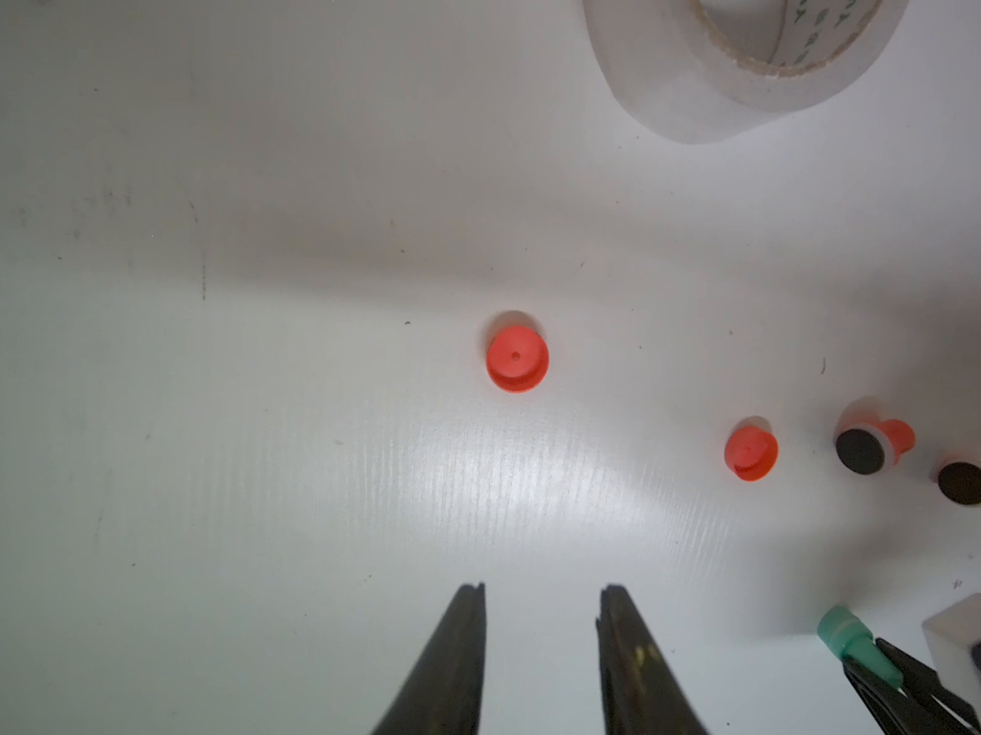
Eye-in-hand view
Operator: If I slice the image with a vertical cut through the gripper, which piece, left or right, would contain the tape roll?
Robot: right
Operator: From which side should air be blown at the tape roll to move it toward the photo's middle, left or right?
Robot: right
